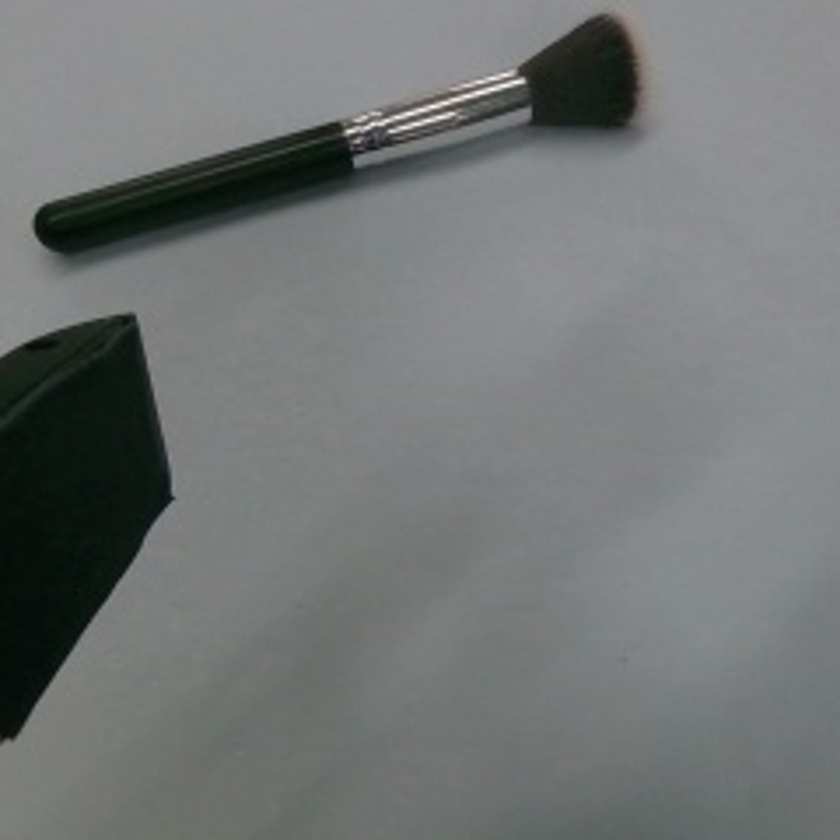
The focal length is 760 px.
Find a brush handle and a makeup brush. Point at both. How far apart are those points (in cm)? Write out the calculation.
Brush handle: at (285, 166), depth ≈ 17.8 cm
Makeup brush: at (575, 89), depth ≈ 18.6 cm
Difference across the image ≈ 7.2 cm
Depth difference = 18.6 − 17.8 = 0.8 cm
Straight-line distance = √(difference across the image² + depth difference²) = √(7.2² + 0.8²) = 7.2 cm
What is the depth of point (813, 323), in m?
0.176
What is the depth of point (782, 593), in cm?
15.6
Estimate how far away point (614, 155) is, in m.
0.190
